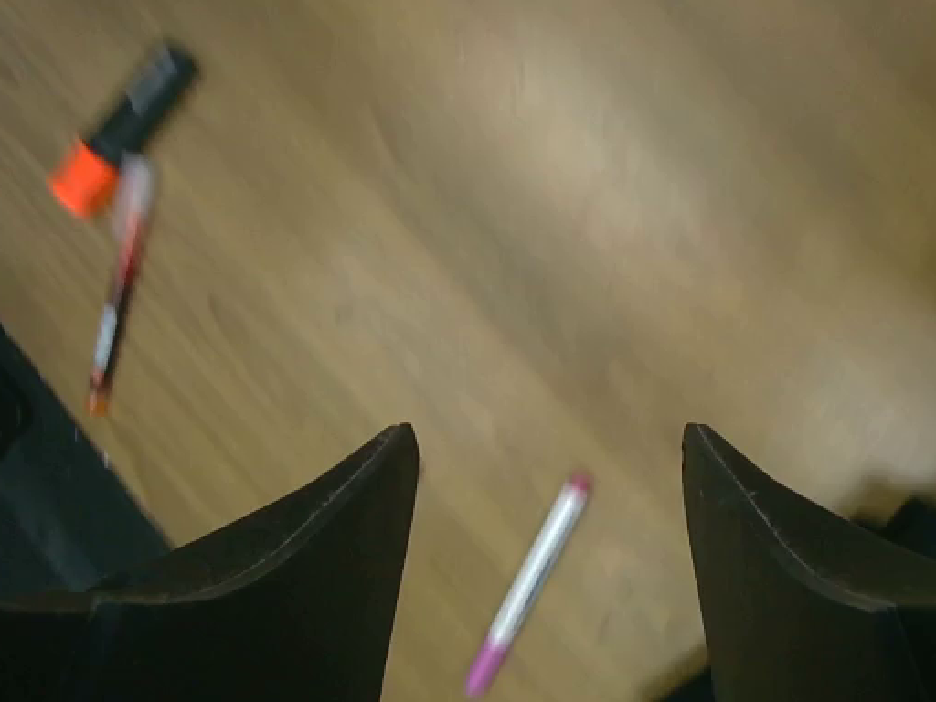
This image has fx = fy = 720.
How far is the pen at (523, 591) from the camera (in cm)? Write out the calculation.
True size ≈ 13.0 cm
Edges: (469, 696), (584, 475)
Apparent size = √((584 − 469)² + (696 − 475)²) = 249 px
Distance from the camera = focal length × true size / apparent size = 720 × 13.0 / 249 = 37.6 cm
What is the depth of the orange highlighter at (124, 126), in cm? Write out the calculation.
True size ≈ 10.6 cm
Edges: (66, 205), (182, 50)
Apparent size = √((182 − 66)² + (205 − 50)²) = 194 px
Distance from the camera = focal length × true size / apparent size = 720 × 10.6 / 194 = 39.3 cm
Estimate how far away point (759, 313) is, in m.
0.340
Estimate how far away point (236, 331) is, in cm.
38.6
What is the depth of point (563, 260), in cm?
35.6
